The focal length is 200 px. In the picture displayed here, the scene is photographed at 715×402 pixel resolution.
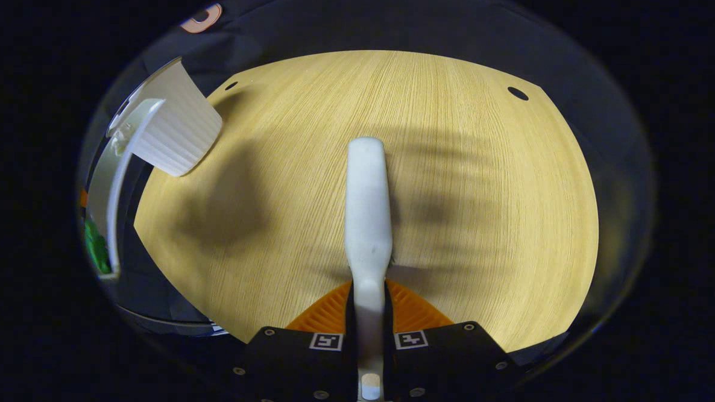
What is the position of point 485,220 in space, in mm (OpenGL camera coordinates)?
(124, -19, -164)

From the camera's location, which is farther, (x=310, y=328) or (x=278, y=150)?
(x=278, y=150)

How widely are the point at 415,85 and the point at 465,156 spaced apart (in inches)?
6.52

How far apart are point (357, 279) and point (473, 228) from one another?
0.122 m

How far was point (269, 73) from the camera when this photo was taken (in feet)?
1.197

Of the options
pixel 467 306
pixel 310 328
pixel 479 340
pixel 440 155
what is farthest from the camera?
pixel 440 155

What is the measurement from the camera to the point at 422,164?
7.65 inches

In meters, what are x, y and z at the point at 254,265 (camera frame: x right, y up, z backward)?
(-0.112, -0.077, -0.184)

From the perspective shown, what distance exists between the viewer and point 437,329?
2.62 inches

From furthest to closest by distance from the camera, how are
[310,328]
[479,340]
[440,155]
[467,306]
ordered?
[440,155]
[467,306]
[310,328]
[479,340]

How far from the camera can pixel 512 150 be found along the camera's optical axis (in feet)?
0.610

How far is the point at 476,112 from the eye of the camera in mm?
217

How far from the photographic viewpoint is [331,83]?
0.287m

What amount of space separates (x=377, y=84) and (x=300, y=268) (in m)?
0.312

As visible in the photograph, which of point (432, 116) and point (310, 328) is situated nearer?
point (310, 328)

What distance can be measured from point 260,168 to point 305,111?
118 millimetres

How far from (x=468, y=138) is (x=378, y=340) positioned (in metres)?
0.244

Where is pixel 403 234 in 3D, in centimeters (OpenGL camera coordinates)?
(4.0, -3.3, -17.0)

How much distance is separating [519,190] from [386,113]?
7.64 inches

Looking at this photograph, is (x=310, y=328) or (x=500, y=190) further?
(x=500, y=190)

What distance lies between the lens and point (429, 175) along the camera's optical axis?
0.189 meters

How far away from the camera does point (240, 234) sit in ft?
0.650

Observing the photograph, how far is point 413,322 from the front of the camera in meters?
0.082
